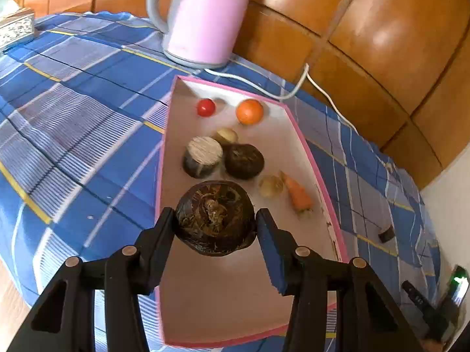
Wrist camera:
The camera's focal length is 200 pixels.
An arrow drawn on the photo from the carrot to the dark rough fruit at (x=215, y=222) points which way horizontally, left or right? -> Left.
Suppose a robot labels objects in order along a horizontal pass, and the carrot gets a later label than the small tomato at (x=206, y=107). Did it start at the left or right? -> Left.
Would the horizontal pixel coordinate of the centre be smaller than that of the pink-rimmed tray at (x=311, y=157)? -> Yes.
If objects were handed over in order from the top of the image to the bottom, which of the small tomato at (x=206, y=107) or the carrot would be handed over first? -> The small tomato.
